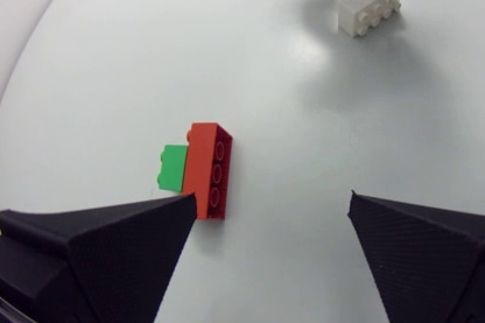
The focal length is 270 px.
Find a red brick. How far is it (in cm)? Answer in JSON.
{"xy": [211, 169], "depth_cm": 16.5}
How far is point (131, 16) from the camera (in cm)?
28.7
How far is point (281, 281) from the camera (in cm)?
16.0
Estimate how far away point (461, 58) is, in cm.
17.9
